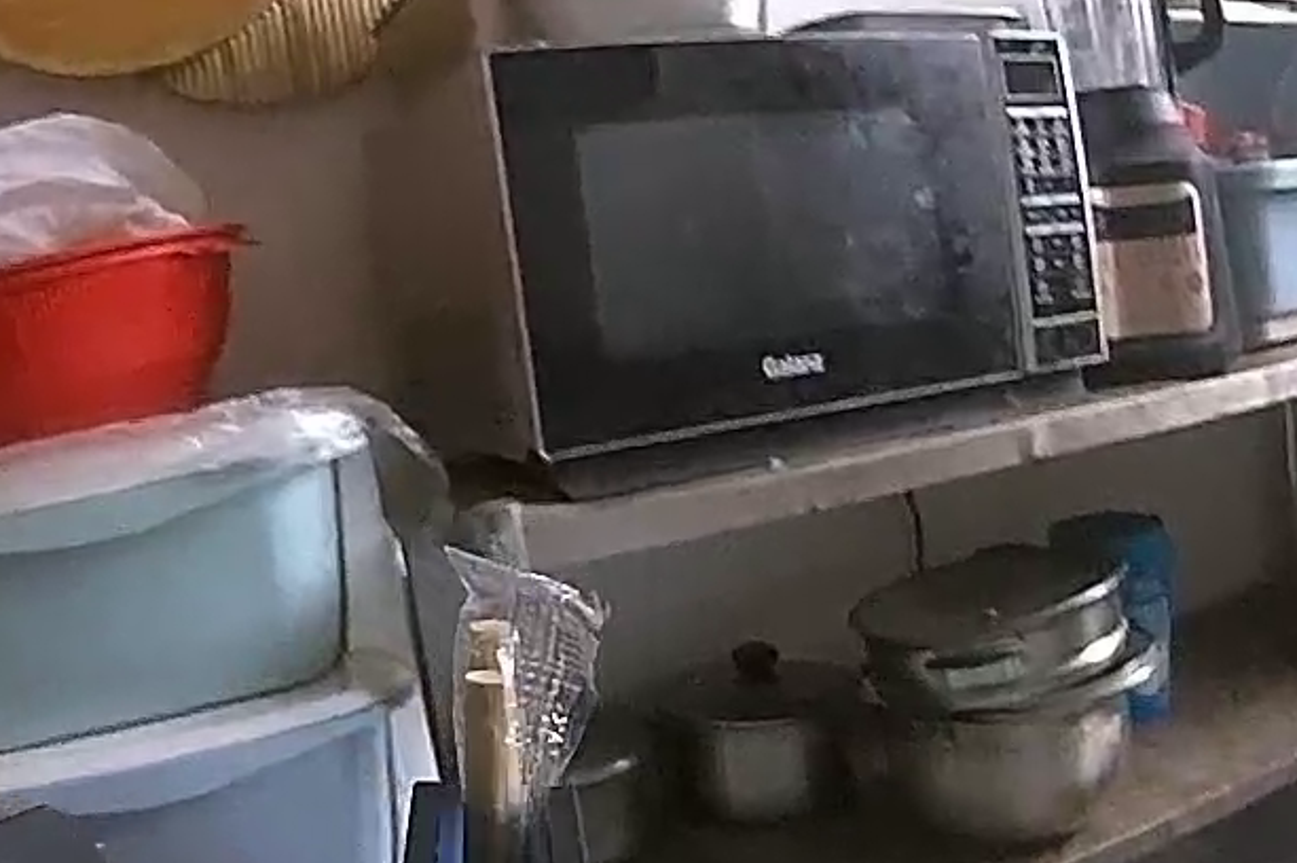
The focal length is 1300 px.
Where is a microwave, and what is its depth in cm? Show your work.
Position in the image: (718, 229)
Endpoints: (712, 30), (750, 428)
Span in the image = sqrt((750 - 712)**2 + (428 - 30)**2) = 400 px
Real span ~ 25.8 cm
Distance = focal length * real span / span in the image = 1300 * 25.8 / 400 = 83.8 cm
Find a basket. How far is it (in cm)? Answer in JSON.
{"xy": [96, 335], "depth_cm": 74.2}
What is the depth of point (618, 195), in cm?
77.6
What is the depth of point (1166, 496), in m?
1.380
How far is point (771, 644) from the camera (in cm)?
119.7
